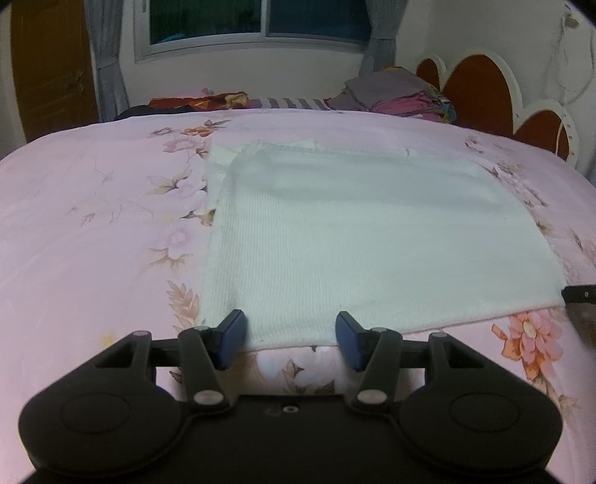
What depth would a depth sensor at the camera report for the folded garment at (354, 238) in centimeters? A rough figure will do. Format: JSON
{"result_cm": 22}
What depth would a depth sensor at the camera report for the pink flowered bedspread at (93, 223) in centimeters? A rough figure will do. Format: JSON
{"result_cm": 21}
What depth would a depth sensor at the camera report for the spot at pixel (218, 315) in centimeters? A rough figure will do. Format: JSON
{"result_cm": 16}
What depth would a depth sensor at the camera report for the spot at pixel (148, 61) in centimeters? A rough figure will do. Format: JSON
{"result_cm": 133}
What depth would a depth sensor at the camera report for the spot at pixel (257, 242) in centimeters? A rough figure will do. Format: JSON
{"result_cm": 21}
